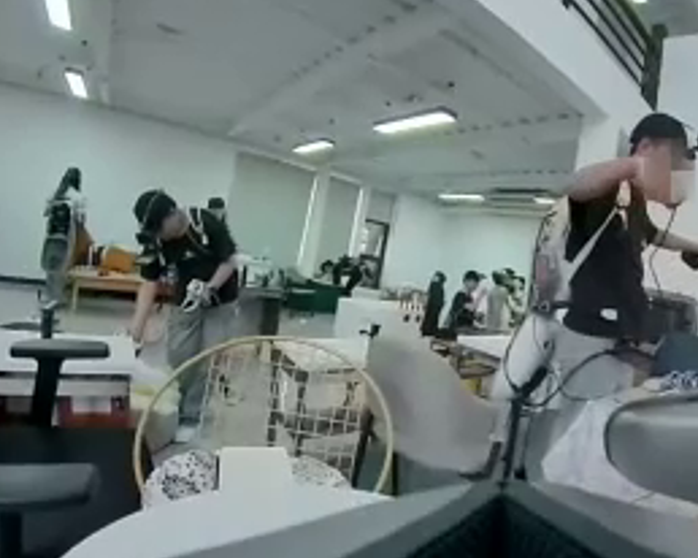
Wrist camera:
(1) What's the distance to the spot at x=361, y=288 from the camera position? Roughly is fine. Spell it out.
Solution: Six hundred ten centimetres
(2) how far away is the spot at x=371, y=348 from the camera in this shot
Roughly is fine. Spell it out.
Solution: One hundred fifteen centimetres
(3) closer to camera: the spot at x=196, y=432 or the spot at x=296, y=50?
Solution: The spot at x=196, y=432
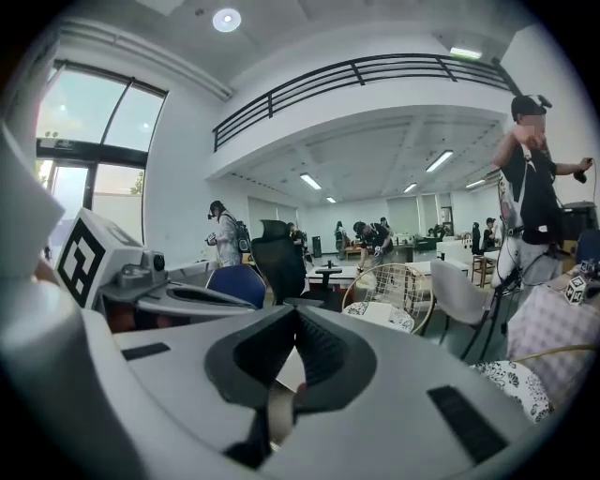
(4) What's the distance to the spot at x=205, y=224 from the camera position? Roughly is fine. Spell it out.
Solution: Two hundred fifty-five centimetres
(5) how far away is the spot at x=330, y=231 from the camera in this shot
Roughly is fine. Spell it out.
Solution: Five hundred forty-seven centimetres
